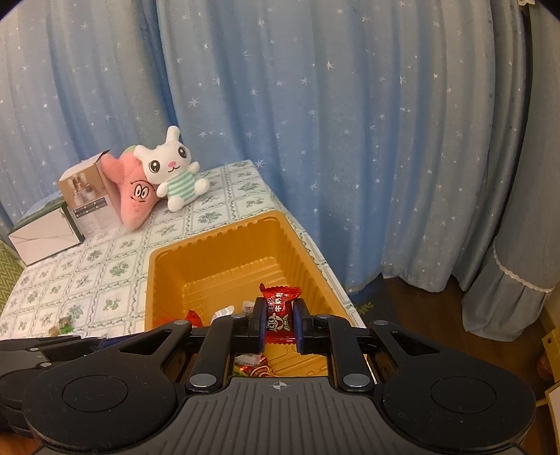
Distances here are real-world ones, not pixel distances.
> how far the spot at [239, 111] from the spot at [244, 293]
58.4 cm
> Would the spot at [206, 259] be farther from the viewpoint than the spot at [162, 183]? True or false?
false
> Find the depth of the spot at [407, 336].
7.7 cm
